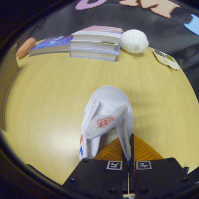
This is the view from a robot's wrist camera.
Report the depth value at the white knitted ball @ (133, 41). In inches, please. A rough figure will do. 10 inches
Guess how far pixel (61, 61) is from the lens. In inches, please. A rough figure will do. 10 inches
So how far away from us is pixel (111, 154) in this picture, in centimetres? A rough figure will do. 9 centimetres
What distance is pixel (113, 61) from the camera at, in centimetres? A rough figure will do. 28 centimetres
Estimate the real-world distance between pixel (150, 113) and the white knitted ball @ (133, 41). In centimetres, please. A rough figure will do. 30 centimetres
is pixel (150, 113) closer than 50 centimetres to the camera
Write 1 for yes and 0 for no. 1
